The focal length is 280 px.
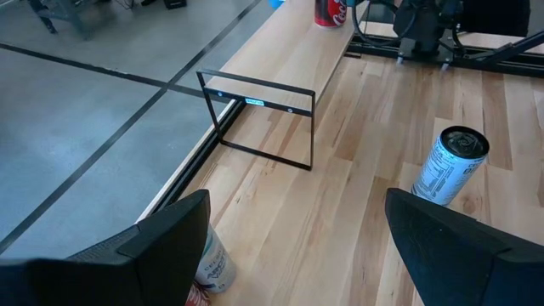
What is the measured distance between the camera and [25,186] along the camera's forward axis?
1.64m

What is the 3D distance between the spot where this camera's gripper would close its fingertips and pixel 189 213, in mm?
44

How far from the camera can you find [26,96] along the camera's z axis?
88.24 inches

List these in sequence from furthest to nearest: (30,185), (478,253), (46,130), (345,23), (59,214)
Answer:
(46,130) → (30,185) → (59,214) → (345,23) → (478,253)

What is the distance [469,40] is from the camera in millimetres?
742

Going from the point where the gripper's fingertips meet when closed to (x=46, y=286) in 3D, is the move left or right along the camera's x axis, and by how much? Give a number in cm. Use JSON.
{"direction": "left", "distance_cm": 4.4}

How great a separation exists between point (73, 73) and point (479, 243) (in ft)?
10.03

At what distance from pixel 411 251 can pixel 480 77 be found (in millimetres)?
743

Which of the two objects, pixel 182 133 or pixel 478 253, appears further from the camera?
pixel 182 133

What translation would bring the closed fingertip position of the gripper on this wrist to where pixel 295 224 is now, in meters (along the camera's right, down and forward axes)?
(0.025, 0.095, 0.344)

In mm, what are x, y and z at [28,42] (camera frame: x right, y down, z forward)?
(-2581, -1191, 2863)

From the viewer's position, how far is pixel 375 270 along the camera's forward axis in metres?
0.40

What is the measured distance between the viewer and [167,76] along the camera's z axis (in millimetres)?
2270

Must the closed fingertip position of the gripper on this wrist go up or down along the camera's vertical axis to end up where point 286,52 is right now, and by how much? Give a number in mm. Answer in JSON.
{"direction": "up", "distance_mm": 213}

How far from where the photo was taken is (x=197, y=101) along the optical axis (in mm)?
2024

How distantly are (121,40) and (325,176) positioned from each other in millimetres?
3004

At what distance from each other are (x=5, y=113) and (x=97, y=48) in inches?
38.32

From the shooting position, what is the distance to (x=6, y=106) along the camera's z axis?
216.6 centimetres

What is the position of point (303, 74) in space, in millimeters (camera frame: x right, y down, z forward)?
(51, -138, 470)

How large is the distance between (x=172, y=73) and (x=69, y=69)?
1019mm

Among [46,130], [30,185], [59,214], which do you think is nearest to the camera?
[59,214]

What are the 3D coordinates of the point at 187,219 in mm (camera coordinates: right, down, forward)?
(-27, 20, 85)

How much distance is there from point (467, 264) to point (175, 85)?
7.700 ft

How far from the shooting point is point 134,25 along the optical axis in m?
2.94

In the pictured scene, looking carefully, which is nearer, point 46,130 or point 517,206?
point 517,206

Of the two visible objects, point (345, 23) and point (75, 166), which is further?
point (75, 166)

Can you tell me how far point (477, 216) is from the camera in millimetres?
435
